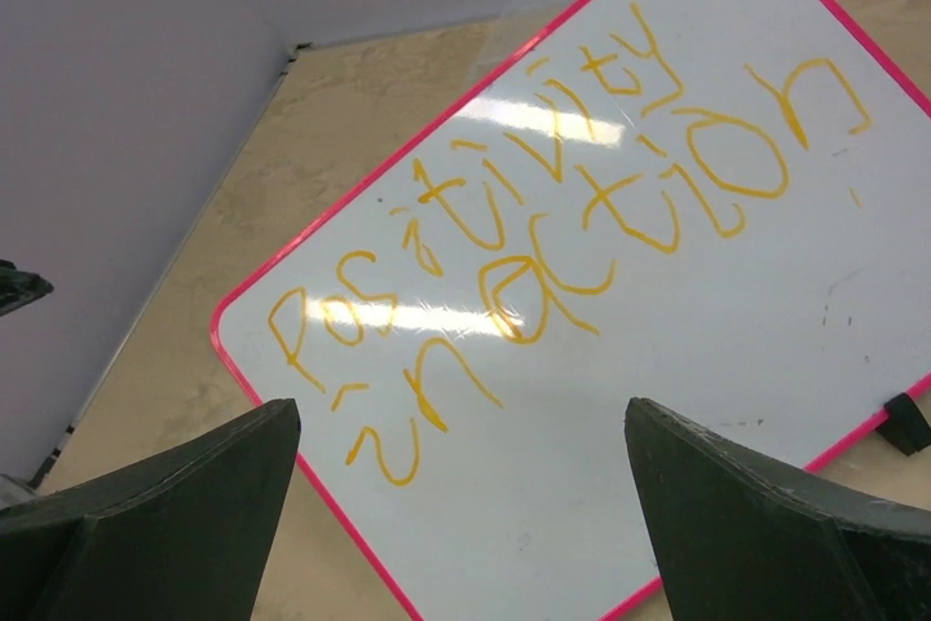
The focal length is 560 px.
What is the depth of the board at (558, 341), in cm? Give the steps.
Real span ≈ 41.9 cm
Edges: (333, 512), (908, 78)
Span in pixels = √((908 - 333)² + (512 - 78)²) = 720 px
Distance from the camera = focal length · real span / span in pixels = 560 · 41.9 / 720 = 32.6 cm
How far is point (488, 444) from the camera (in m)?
0.33
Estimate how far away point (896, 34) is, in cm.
45.3
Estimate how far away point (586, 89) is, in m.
0.33
